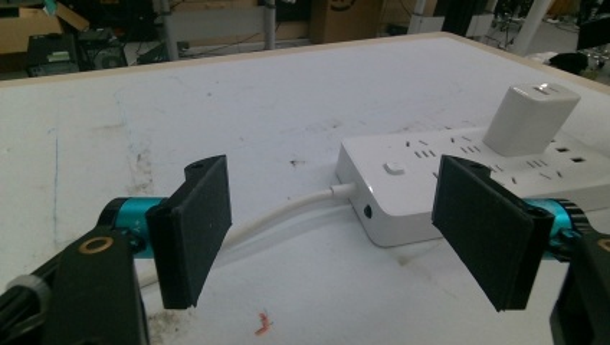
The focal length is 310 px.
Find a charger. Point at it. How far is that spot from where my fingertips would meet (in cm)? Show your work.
Where the fingertips would meet: at (332, 193), depth ≈ 11.4 cm
Charger: at (527, 118), depth ≈ 22.4 cm
Forward = object depth − fingertip depth = 22.4 − 11.4 = 11.0 cm
Right of the fingertips ≈ 15.1 cm
Down from the fingertips ≈ -4.7 cm
Total distance = √(forward² + right² + down²) = √(11.0² + 15.1² + (-4.7)²) = 19.3 cm
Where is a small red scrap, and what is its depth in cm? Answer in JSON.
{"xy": [263, 322], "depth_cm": 16.1}
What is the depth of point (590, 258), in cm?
6.1
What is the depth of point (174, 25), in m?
1.68
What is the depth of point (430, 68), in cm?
47.7
